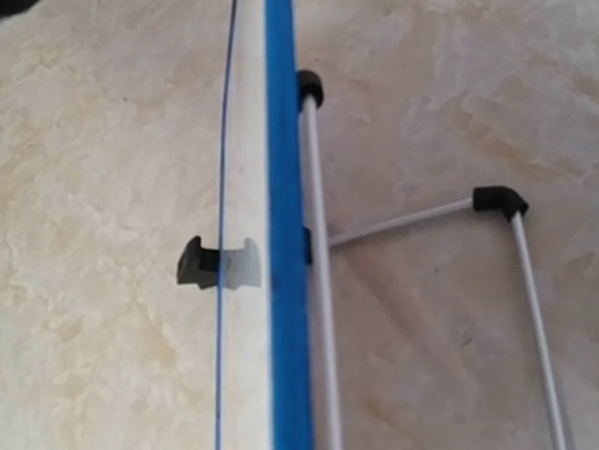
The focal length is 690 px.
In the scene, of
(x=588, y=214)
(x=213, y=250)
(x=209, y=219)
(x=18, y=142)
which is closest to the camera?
(x=588, y=214)

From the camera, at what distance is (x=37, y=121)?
515 millimetres

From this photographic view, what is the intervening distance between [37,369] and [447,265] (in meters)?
0.25

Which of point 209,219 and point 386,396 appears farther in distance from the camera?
point 209,219

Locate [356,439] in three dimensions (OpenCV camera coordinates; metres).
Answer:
(0.024, 0.090, 0.285)

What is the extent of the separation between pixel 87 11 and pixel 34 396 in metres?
0.34

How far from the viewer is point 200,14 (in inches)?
18.93

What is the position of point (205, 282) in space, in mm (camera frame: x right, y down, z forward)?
(-48, 29, 352)

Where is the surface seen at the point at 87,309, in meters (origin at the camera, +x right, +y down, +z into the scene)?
(-0.124, 0.049, 0.394)

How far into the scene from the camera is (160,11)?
507 millimetres

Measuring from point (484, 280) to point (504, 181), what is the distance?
4.9 centimetres

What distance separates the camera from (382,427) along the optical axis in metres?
0.28

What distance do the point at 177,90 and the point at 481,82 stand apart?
20.5 cm

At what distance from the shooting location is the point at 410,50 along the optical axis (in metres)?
0.37

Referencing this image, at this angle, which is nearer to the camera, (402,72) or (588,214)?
(588,214)

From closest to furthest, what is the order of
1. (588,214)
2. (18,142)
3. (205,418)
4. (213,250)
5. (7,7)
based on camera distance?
(7,7) → (588,214) → (205,418) → (213,250) → (18,142)

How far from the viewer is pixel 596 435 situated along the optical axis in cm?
24.2

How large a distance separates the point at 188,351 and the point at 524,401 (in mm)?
169

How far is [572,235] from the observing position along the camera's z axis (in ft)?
0.93

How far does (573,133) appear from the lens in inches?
12.01

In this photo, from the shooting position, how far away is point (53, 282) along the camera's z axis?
1.375 ft

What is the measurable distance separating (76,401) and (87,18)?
13.23 inches

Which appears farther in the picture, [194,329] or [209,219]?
[209,219]
